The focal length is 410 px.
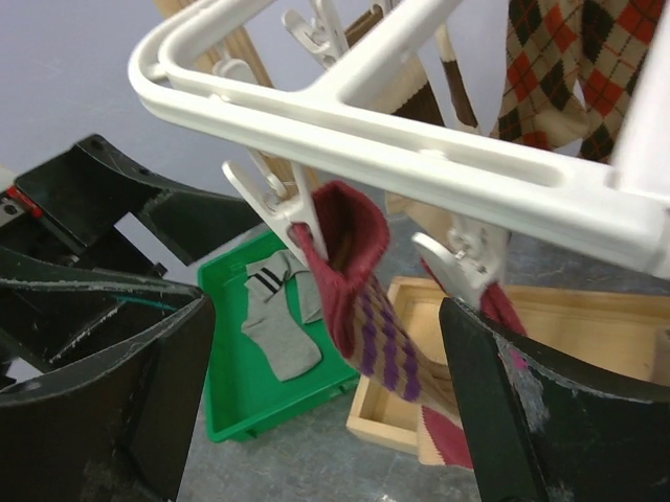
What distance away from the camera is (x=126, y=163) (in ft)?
0.830

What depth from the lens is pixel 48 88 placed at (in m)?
0.653

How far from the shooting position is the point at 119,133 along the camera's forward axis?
75.0 centimetres

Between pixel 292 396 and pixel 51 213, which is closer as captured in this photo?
pixel 51 213

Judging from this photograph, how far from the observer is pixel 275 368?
665mm

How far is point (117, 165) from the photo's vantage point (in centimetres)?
24.8

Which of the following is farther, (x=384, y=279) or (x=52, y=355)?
(x=384, y=279)

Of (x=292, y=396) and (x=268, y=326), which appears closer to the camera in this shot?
(x=292, y=396)

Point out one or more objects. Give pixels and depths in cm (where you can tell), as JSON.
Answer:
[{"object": "clipped cuff", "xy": [345, 230]}, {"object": "grey sock", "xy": [274, 325], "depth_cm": 72.6}, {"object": "green tray", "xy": [225, 418], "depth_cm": 61.2}]

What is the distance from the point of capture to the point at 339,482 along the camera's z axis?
0.526 meters

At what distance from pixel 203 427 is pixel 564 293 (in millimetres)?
577

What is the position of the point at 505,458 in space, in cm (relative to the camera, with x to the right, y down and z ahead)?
(4.1, 4.9, 9.6)

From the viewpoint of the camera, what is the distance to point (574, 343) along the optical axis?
20.63 inches

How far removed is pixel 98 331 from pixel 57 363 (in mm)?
23

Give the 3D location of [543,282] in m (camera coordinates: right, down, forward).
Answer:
(0.312, 0.046, 0.601)

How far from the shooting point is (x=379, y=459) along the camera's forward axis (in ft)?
1.726

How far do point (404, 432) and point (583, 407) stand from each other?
0.465m

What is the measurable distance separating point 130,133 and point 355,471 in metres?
0.695
